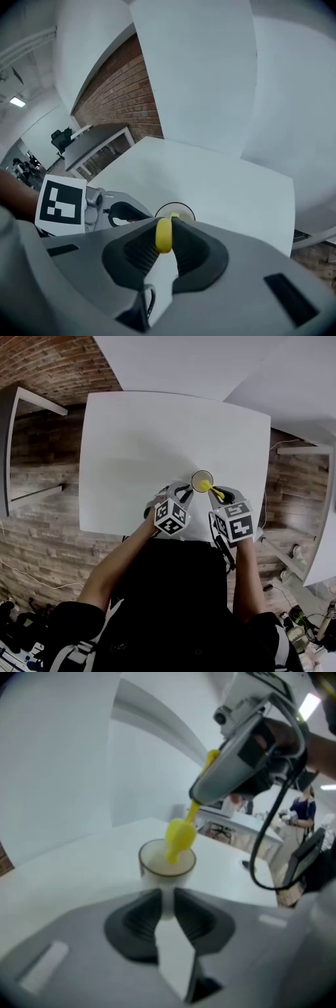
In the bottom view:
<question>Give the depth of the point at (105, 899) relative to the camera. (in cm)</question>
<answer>14.2 cm</answer>
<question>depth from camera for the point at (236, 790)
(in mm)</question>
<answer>92 mm</answer>
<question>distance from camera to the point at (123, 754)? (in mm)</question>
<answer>418 mm</answer>
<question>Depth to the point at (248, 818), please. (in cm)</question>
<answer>102.7 cm</answer>
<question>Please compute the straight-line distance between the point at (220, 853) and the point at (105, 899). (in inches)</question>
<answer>13.2 in</answer>
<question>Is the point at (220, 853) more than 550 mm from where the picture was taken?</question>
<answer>nope</answer>
